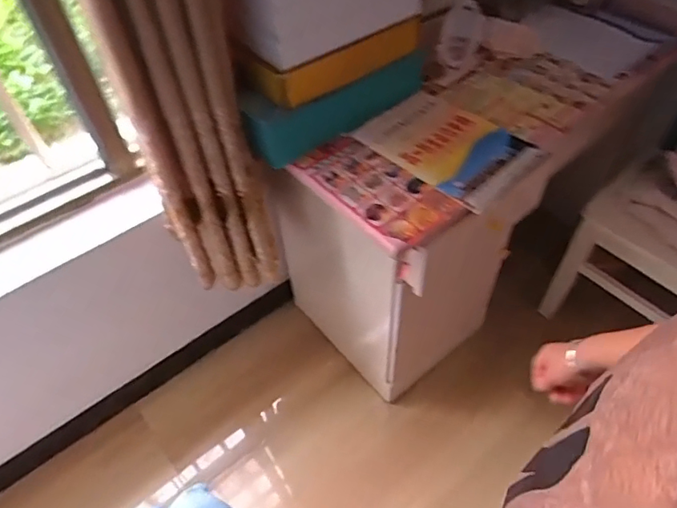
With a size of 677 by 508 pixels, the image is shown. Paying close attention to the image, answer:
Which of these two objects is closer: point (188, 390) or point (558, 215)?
point (188, 390)

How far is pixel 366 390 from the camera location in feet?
4.606

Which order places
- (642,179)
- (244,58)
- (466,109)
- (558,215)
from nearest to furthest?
(244,58) → (466,109) → (642,179) → (558,215)

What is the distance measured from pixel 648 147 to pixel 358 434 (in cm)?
109.9

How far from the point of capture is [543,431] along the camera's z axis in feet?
4.205

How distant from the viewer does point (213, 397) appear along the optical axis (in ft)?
4.782

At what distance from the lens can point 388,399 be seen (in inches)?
54.18

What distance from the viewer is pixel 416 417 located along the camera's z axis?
4.445 ft

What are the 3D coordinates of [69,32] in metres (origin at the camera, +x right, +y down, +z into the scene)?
(-0.469, -0.388, 0.936)

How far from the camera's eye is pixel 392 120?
99.6 centimetres

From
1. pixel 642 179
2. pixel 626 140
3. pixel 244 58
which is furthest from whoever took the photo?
pixel 626 140

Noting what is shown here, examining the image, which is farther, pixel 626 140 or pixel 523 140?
pixel 626 140

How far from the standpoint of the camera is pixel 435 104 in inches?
40.73

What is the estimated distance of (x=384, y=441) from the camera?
1332 mm

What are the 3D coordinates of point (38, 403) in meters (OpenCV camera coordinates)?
(-0.705, 0.352, 1.266)

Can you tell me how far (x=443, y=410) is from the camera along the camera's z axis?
1.351 metres

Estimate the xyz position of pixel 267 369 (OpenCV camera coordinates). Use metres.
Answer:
(-0.205, 0.339, 1.535)

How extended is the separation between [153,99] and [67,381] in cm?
80.3

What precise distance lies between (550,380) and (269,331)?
100.7 cm

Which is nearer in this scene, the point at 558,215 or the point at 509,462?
the point at 509,462

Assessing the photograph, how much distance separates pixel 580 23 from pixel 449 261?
690 mm

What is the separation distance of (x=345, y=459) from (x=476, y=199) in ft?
2.586

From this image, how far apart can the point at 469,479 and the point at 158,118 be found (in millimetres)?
1078
